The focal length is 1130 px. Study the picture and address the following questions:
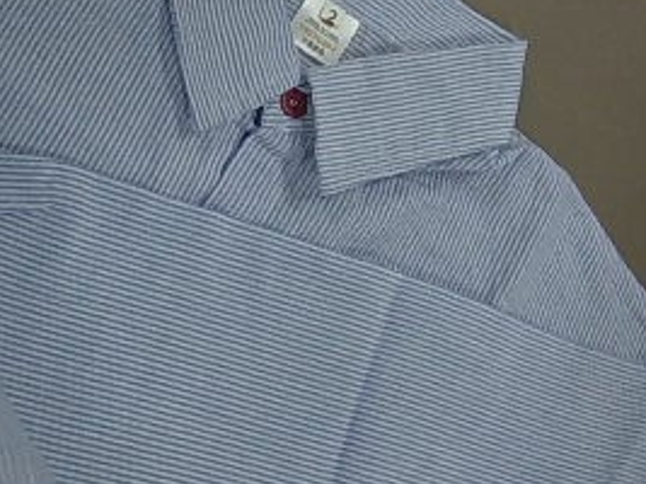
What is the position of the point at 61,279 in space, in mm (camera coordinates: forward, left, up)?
(411, 97, -14)

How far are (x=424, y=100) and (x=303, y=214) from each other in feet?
0.239

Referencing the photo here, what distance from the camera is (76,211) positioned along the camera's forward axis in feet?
1.357

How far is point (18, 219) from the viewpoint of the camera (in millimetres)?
405

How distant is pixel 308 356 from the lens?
456mm

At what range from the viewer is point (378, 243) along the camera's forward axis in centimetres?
47.7

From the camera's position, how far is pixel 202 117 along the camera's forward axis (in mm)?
432

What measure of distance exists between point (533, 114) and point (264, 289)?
0.509ft

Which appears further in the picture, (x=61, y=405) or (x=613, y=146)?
(x=613, y=146)

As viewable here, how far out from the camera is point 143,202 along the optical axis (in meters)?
0.426

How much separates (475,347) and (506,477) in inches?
2.36

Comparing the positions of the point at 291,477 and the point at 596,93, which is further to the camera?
the point at 596,93

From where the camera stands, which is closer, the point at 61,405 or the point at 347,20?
the point at 61,405

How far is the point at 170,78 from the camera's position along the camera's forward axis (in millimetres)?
434

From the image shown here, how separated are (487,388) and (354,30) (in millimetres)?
164

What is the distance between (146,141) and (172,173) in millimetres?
16

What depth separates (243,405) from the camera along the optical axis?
44.3cm

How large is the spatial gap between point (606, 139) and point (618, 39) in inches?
1.88

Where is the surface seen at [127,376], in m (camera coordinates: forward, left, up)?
(0.422, 0.074, -0.050)

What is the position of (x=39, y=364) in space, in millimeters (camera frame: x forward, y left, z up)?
(408, 103, -45)

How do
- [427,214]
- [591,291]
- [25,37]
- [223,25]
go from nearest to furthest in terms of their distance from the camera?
1. [25,37]
2. [223,25]
3. [427,214]
4. [591,291]

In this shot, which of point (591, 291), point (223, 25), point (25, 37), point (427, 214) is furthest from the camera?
point (591, 291)

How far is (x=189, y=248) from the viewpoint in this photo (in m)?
0.433
